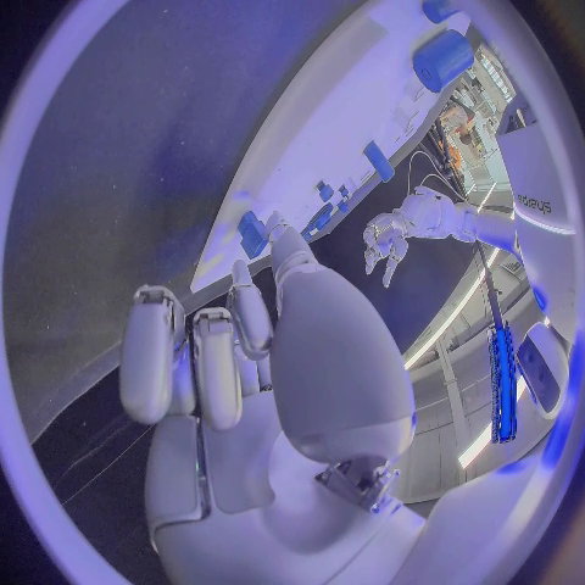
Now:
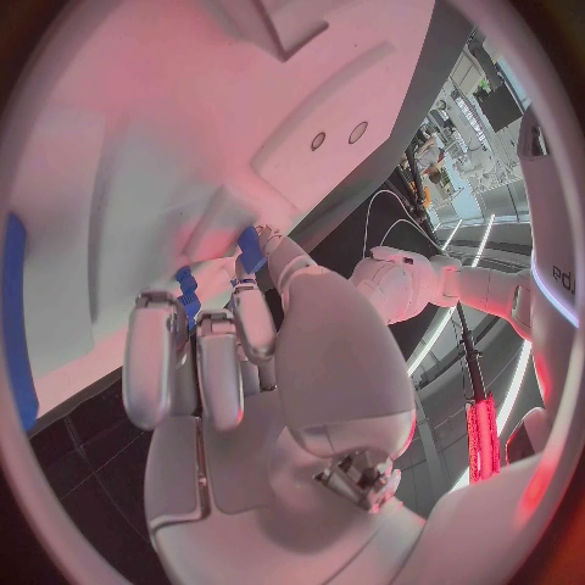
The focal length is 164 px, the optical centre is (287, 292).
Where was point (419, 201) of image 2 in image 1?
[447, 161]
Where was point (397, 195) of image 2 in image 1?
[429, 155]
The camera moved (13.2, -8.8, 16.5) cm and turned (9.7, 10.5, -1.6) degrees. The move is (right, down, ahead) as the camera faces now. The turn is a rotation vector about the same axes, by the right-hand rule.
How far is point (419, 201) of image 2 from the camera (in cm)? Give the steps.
Match in image 1: (447, 161)
Lens distortion: too large to triangulate
Estimated depth ≈ 50.2 cm
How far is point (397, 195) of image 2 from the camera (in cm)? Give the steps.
Match in image 1: (429, 155)
Lens distortion: too large to triangulate
Estimated depth ≈ 54.8 cm
